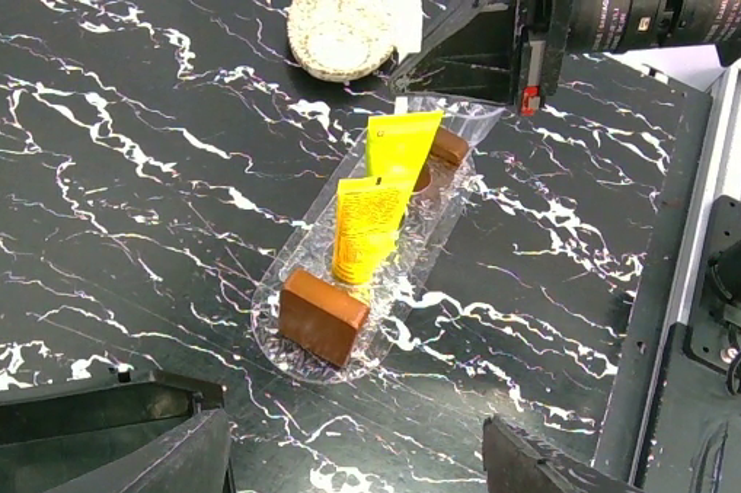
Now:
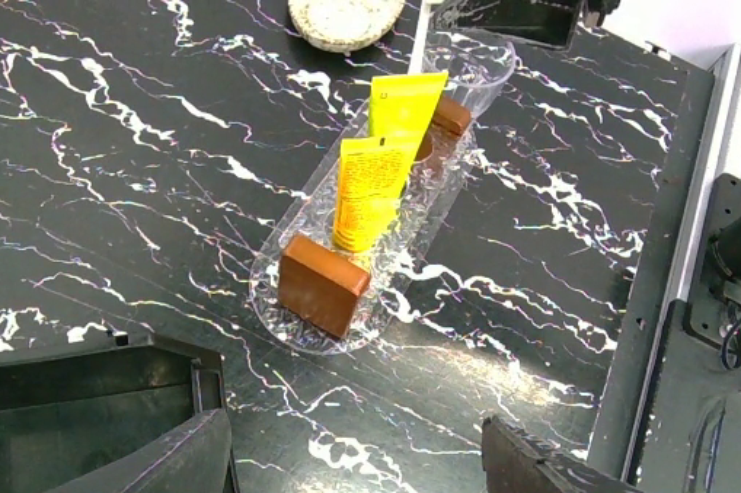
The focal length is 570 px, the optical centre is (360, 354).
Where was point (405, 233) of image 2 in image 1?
[404, 264]
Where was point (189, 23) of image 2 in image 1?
[191, 56]
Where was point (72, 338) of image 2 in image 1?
[76, 372]
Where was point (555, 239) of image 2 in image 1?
[554, 264]
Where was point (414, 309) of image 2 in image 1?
[414, 336]
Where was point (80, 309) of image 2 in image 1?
[84, 341]
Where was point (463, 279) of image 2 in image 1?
[463, 306]
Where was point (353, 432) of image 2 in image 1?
[354, 462]
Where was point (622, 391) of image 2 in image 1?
[623, 416]
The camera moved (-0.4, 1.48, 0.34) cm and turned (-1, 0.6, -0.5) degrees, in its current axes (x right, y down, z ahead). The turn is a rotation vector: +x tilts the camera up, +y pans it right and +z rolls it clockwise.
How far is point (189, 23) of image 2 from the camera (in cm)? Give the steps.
In image 1: (191, 56)
Lens distortion: small
Corrected for the turn = (191, 56) rotated by (1, -0.6, 0.5) degrees = (186, 41)
Shift in y = 41 - 23 = 18 px
Pixels from centre = 41 - 354 = -313 px
Depth = (focal length × move down - pixels from centre × move ahead) / shift = (570 × 1.48 - (-313) × 0.34) / 18 = (843.6 - (-106.42)) / 18 = 950.02 / 18 = 52.8 cm
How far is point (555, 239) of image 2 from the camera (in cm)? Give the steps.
In image 1: (554, 264)
Lens distortion: small
Corrected for the turn = (554, 264) rotated by (1, -0.6, 0.5) degrees = (549, 256)
Shift in y = 256 - 239 = 17 px
Pixels from centre = 256 - 354 = -98 px
Depth = (focal length × move down - pixels from centre × move ahead) / shift = (570 × 1.48 - (-98) × 0.34) / 17 = (843.6 - (-33.32)) / 17 = 876.92 / 17 = 51.6 cm
